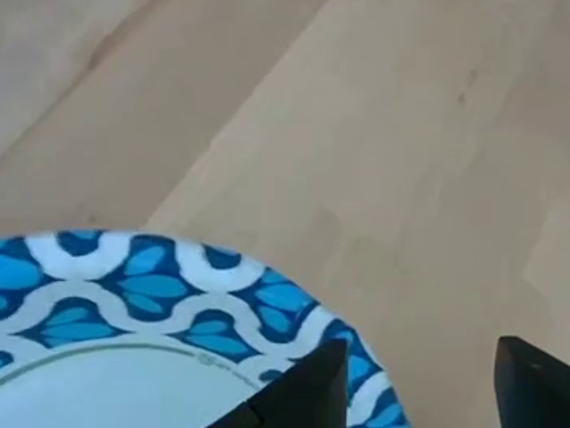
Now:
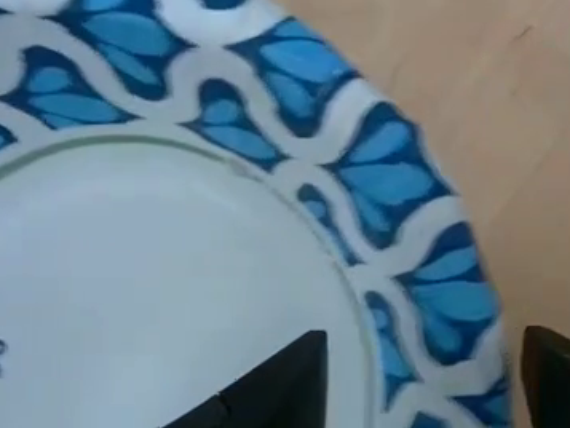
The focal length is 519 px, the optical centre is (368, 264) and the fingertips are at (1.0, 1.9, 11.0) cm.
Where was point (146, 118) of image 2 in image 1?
[136, 332]
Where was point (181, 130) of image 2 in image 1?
[164, 337]
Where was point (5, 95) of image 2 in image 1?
[25, 330]
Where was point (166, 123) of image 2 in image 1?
[153, 334]
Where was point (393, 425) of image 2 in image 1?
out of view
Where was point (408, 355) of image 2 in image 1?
out of view
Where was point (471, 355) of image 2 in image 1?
out of view
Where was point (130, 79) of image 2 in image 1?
[139, 310]
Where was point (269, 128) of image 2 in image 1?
[248, 337]
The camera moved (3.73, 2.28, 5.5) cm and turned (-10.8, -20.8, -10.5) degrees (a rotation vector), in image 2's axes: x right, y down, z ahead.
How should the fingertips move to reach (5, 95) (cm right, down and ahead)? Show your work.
In image 1: (25, 330)
Lens distortion: small
With the camera's turn undone = (25, 330) rotated by (10.8, 20.8, 10.5) degrees = (253, 190)
Shift in x = 253 − 5 = 248 px
Pixels from centre = 253 − 368 = -115 px
Depth = (focal length × move right − pixels from centre × move ahead) / shift = (519 × 3.73 − (-115) × 5.5) / 248 = (1935.87 − (-632.5)) / 248 = 2568.37 / 248 = 10.4 cm
Right of the camera = (x − centre x) × depth / focal length = (5 − 368) × 10.4 / 519 = -7.3 cm
Down from the camera = (y − centre y) × depth / focal length = (95 − 264) × 10.4 / 519 = -3.4 cm
From the fingertips = (right, down, depth) − fingertips = (-7.3, -3.4, 10.4) − (1.0, 1.9, 11.0) = (-8.3, -5.3, -0.6) cm
Between the fingers? no
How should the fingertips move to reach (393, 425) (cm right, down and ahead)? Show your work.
In image 1: out of view, so can't triangulate
Depth by eye ≈ 11.4 cm
Right of the camera = (x − centre x) × depth / focal length = (393 − 368) × 11.4 / 519 = 0.5 cm
Down from the camera = (y − centre y) × depth / focal length = (425 − 264) × 11.4 / 519 = 3.5 cm
From the fingertips = (right, down, depth) − fingertips = (0.5, 3.5, 11.4) − (1.0, 1.9, 11.0) = (-0.5, 1.6, 0.4) cm
Between the fingers? maybe
